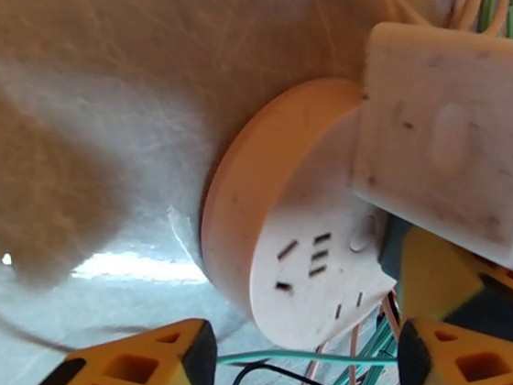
Operator: If the square white plug block at 452,138 started tipping sideways toward the round socket disc, which side of the square white plug block at 452,138, left or right as the camera sees it, would need a brace?
Robot: Left
Operator: If the photo were rotated 90 degrees counterclockwise, would the round socket disc appear below or above the square white plug block at 452,138?
Robot: Below
Operator: If you scatter-plot the objects' pixel coordinates on matplotlib's default y-up axes without inverting them, which of the square white plug block at 452,138 or the round socket disc is plotted lower?
Robot: The square white plug block
